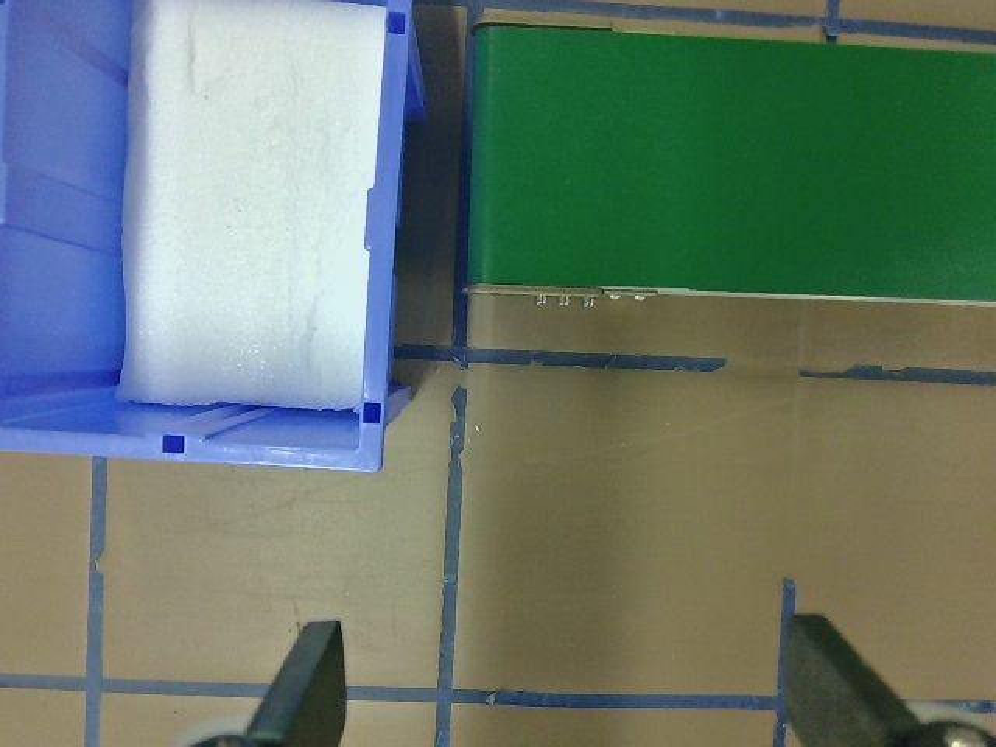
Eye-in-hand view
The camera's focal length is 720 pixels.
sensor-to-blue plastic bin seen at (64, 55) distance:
0.386 meters
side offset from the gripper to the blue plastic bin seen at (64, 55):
left 0.249 meters
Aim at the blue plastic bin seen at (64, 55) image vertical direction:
up
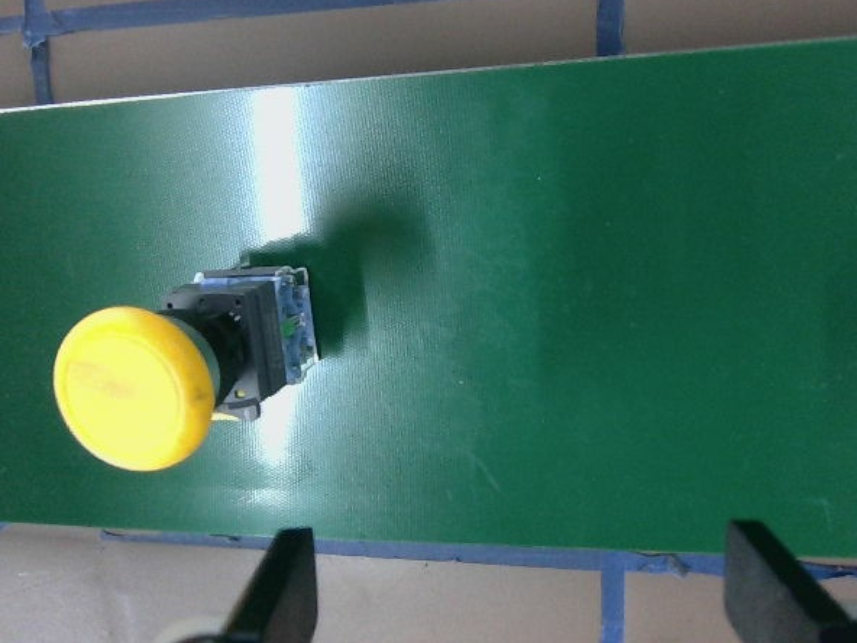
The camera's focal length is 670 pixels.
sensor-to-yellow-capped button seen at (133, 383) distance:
0.160 meters
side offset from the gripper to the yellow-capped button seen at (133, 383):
left 0.091 meters
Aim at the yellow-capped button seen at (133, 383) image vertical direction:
up
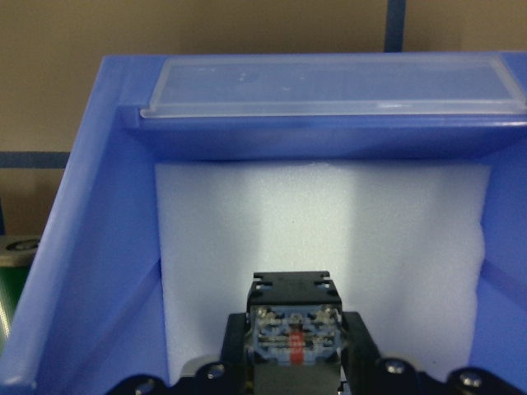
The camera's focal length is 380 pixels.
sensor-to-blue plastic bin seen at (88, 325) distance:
0.130 meters
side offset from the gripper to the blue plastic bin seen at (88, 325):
left 0.072 meters
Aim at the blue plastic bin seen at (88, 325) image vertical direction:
up
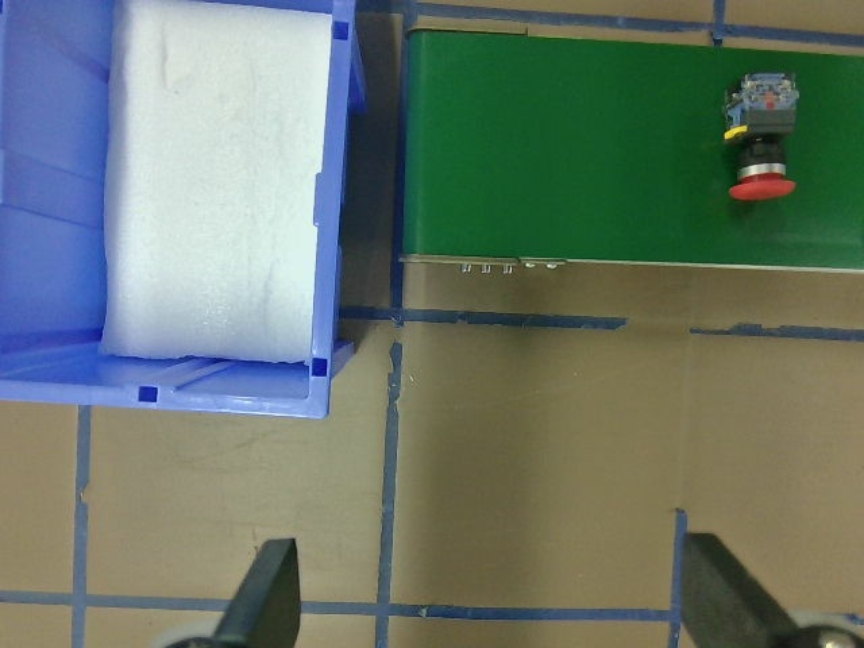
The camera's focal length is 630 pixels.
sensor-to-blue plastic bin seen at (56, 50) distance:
0.388 meters
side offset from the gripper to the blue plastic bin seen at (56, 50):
left 0.251 meters
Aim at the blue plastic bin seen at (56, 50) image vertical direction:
up
